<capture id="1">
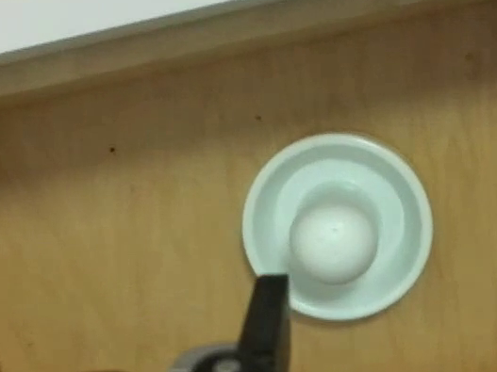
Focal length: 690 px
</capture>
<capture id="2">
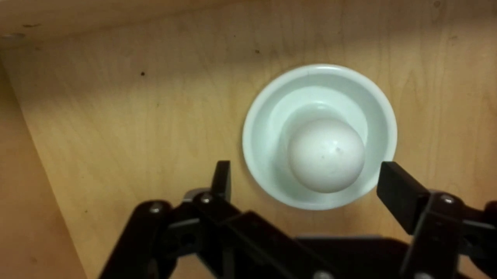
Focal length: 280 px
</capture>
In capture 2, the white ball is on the right.
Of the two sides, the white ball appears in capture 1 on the right.
